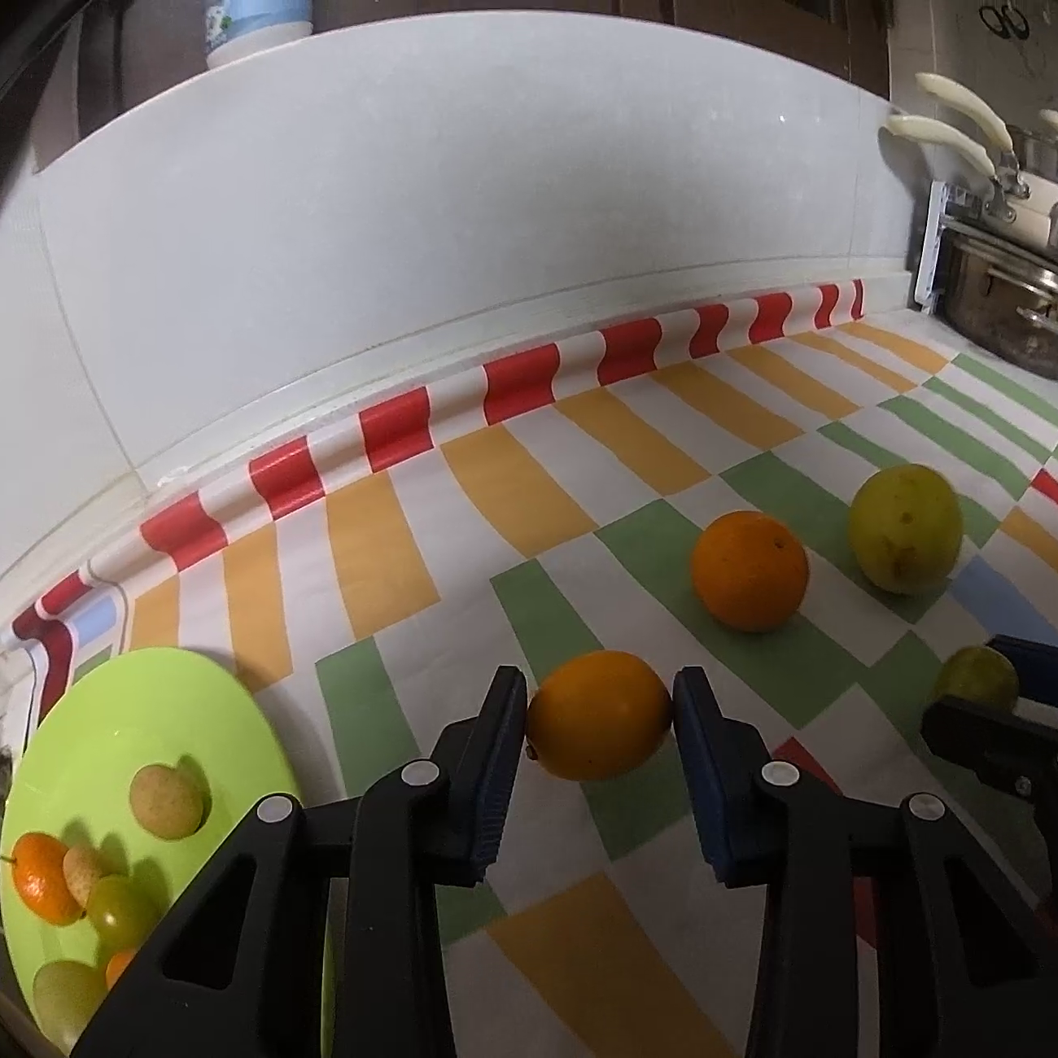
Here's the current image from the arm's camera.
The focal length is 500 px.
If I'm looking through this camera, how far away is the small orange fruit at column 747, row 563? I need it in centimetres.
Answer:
15.3 cm.
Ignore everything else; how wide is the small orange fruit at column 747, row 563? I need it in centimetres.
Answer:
4.1 cm.
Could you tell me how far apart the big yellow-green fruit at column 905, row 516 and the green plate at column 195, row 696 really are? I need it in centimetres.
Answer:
26.7 cm.
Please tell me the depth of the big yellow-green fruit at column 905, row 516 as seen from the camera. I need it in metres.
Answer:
0.150 m.
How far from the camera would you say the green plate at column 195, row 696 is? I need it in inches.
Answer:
5.4 in.
